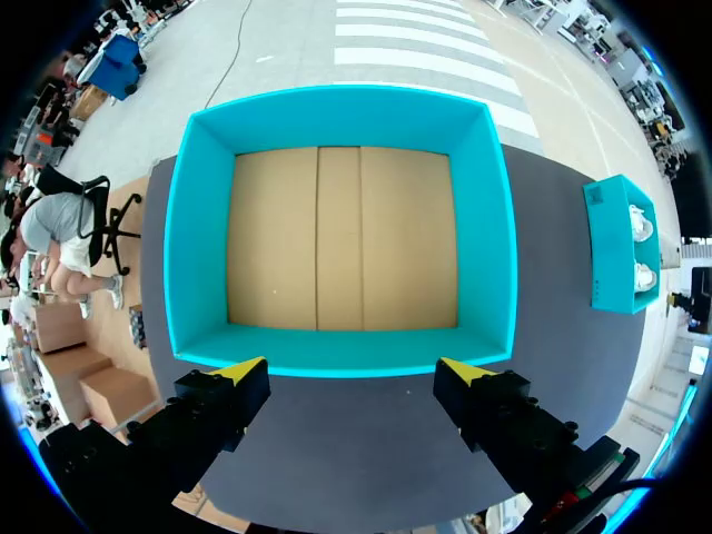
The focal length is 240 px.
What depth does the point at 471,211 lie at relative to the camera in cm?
28.3

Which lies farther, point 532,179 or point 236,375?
point 532,179

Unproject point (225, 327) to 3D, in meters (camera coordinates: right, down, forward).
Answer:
(-0.193, 0.083, 0.309)

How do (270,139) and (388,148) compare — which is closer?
(270,139)

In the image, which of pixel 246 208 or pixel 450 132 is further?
pixel 246 208

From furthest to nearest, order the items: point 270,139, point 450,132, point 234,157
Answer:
point 234,157 > point 270,139 > point 450,132

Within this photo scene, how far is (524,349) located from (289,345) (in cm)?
41.0

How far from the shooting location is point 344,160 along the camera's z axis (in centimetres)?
33.0

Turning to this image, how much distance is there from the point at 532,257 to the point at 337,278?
13.84 inches

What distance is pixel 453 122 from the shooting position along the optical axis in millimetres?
242

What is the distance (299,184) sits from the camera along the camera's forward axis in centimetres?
32.9

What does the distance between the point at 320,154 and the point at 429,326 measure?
0.31m

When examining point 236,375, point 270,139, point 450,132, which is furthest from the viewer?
point 270,139

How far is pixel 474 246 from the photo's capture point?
0.927 feet

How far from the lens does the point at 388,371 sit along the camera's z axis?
0.20 meters

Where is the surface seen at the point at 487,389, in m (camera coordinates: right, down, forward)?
(0.046, 0.040, 0.064)

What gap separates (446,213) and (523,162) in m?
0.23

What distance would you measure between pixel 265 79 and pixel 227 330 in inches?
28.31

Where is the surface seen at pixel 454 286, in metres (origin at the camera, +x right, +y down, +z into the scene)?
(0.152, 0.021, 0.335)

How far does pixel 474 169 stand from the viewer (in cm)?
25.7

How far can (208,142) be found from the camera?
24.6 cm

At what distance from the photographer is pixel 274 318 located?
33.0cm

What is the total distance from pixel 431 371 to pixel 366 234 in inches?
8.07
